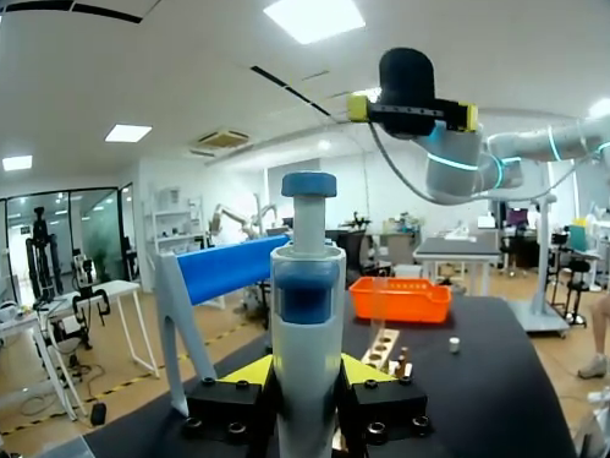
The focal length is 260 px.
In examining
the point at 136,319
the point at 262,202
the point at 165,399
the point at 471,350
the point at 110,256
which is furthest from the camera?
the point at 262,202

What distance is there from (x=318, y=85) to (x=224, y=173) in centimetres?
375.0

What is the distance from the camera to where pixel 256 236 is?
3074 mm

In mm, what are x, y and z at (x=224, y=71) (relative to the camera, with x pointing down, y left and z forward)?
(-1624, 802, 2206)

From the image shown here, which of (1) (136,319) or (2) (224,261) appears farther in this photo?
(1) (136,319)

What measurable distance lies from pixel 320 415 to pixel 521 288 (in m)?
4.143

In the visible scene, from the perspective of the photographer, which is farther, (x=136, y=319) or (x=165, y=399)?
(x=136, y=319)

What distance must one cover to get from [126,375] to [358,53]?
11.501 ft

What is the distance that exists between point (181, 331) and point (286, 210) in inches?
248.47

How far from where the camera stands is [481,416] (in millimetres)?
243

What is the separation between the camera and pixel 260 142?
15.684ft

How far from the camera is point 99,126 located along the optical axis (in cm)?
247.7

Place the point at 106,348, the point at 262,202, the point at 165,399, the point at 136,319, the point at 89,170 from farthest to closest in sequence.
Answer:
the point at 262,202
the point at 89,170
the point at 136,319
the point at 106,348
the point at 165,399

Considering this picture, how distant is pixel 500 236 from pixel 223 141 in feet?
17.683

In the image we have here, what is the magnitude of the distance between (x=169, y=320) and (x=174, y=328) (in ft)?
0.061

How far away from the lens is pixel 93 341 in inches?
78.84

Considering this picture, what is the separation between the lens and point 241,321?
2.706 metres

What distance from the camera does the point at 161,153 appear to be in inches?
169.42

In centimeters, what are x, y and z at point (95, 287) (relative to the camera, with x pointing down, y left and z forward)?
(36.2, 150.1, 138.3)

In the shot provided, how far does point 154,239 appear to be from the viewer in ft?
13.549

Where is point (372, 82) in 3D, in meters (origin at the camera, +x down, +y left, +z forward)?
(-1.761, -0.784, 2.674)

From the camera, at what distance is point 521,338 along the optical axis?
1.383ft

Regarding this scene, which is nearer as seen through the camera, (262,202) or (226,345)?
(226,345)
